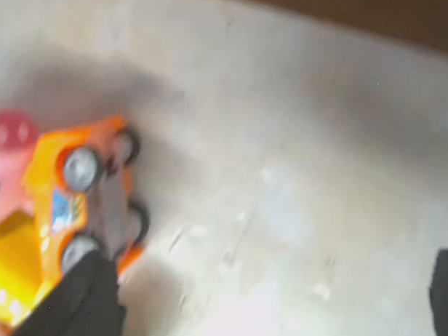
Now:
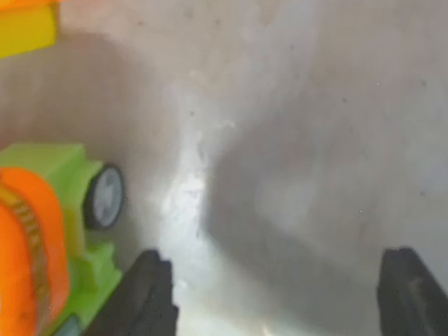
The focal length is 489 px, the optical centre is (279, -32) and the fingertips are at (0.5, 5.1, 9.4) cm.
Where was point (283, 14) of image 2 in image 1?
[255, 291]
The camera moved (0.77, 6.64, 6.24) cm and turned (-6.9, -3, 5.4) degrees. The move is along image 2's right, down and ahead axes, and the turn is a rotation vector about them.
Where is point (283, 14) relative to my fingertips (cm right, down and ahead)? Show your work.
Same point in image 1: (255, 291)
Lens distortion: small, but non-square pixels can throw off triangulation
Depth ≈ 10.1 cm
Right of the camera = (x - centre x) · depth / focal length = (283 - 279) · 10.1 / 489 = 0.1 cm
Down from the camera = (y - centre y) · depth / focal length = (14 - (-32)) · 10.1 / 489 = 1.0 cm
Offset = (right, down, depth) - fingertips = (0.1, 1.0, 10.1) - (0.5, 5.1, 9.4) = (-0.4, -4.1, 0.7) cm
Between the fingers? no
